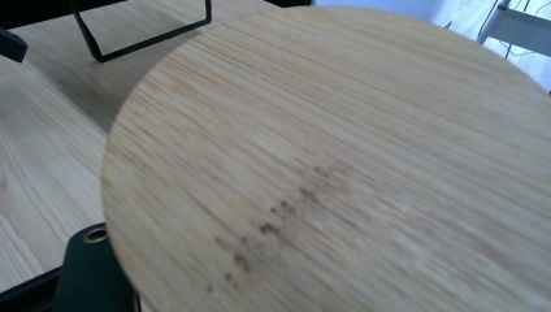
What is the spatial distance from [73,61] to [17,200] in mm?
215

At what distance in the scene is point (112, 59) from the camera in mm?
364

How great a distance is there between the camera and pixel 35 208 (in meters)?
0.209

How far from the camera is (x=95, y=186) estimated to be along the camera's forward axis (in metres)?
0.227

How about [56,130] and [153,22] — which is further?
[153,22]

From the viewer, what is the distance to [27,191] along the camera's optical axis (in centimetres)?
21.8

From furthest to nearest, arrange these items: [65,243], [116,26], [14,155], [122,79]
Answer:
[116,26] → [122,79] → [14,155] → [65,243]

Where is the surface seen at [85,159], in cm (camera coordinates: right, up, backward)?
(-16.6, -0.3, -24.5)

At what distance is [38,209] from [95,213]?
0.042m

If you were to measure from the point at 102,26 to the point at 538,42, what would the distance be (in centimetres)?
175.8

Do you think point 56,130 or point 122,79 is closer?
point 56,130

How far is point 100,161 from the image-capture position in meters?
0.245

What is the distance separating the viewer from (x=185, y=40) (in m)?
0.419

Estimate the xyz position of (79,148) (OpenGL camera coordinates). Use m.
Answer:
(-0.176, 0.007, -0.253)

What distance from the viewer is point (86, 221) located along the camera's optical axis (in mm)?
205

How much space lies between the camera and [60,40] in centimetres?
38.5

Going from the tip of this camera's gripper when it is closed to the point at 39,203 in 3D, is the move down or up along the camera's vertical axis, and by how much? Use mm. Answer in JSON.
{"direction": "down", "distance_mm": 29}

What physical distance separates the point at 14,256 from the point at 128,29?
14.19 inches

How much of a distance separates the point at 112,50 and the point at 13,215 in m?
0.259

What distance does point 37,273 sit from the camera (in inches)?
7.03

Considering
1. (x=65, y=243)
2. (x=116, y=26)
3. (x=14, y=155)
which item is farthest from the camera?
(x=116, y=26)

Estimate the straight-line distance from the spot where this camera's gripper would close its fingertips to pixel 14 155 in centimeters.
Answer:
26.6

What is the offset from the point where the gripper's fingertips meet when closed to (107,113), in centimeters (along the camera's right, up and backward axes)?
(-18.2, 5.0, -17.7)

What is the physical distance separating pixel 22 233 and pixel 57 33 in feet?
1.100

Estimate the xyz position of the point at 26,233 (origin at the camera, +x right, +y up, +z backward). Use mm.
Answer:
(-173, -54, -196)

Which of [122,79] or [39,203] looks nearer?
[39,203]
